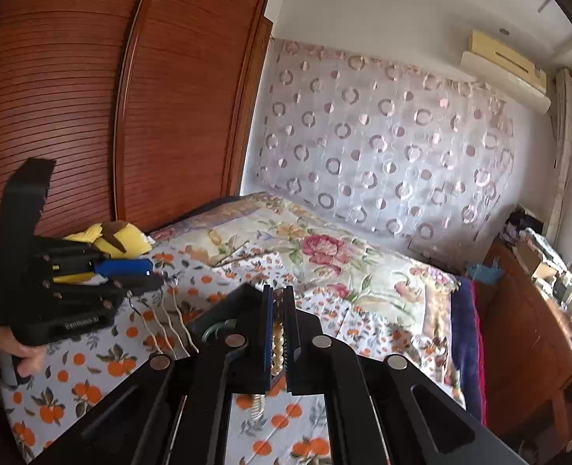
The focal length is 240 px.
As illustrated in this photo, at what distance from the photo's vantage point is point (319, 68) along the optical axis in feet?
5.838

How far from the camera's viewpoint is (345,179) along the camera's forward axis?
2.036m

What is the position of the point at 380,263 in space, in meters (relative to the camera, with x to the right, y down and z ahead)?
(0.481, 0.159, 1.163)

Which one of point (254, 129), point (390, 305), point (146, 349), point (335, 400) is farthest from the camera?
point (254, 129)

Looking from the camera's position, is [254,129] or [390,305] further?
[254,129]

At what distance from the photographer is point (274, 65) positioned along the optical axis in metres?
1.927

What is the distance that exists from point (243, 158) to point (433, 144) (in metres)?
1.766

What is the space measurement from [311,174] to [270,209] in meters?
0.921

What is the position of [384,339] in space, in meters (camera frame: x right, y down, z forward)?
(0.334, 0.356, 0.707)

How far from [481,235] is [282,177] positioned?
6.388 ft

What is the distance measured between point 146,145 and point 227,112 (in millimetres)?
528

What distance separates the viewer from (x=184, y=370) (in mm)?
66

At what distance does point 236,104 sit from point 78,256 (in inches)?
50.24

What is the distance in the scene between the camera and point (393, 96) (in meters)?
1.608

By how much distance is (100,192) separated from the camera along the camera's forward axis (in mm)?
732

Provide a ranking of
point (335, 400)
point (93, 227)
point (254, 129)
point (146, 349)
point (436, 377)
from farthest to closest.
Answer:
point (254, 129) → point (436, 377) → point (93, 227) → point (146, 349) → point (335, 400)

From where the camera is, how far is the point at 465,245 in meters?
1.666

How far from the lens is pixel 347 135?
74.80 inches

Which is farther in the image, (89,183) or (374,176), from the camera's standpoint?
(374,176)

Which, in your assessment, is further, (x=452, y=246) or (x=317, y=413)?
(x=452, y=246)

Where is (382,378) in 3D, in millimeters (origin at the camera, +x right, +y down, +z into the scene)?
(33, 49, 66)

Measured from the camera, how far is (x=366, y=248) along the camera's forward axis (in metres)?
1.281

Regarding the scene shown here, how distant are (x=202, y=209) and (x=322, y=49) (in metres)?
1.772
